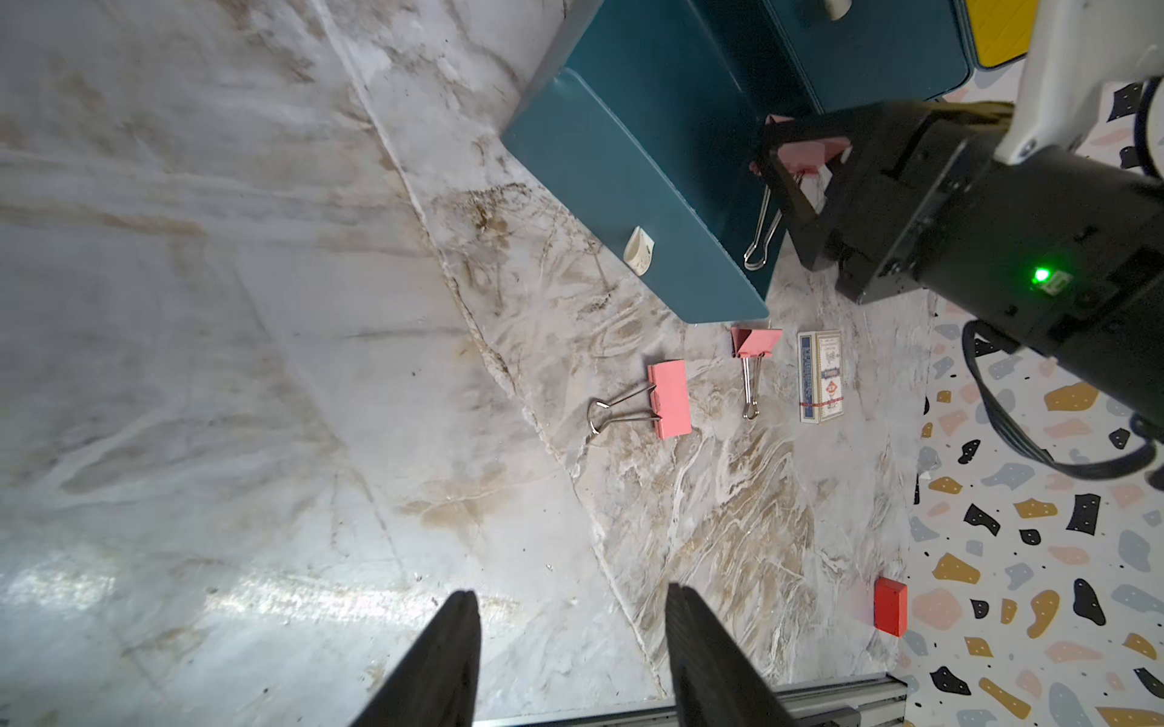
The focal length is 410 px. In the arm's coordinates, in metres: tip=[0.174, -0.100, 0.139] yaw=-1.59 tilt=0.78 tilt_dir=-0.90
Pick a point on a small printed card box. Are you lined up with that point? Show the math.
Small printed card box: at (819, 377)
Going straight down, the gripper lands at: (413, 488)
Gap right in the image ≈ 0.384 m
Gap up in the image ≈ 0.048 m
Image right, in the arm's axes = (cos(yaw), sin(yaw)) = (cos(-1.59), sin(-1.59)) = (-0.019, -1.000)
Image up, in the arm's axes = (-sin(yaw), cos(yaw)) = (1.000, -0.019)
Move = gap right * image right + gap up * image up = 0.384 * (-0.019, -1.000) + 0.048 * (1.000, -0.019) = (0.041, -0.385) m
New position = tip + move = (0.174, -0.100) + (0.041, -0.385) = (0.215, -0.485) m
Distance to move = sqrt(0.041^2 + (-0.385)^2) = 0.387 m
Lined up (within 0.02 m)? 0.387 >= 0.02, so no
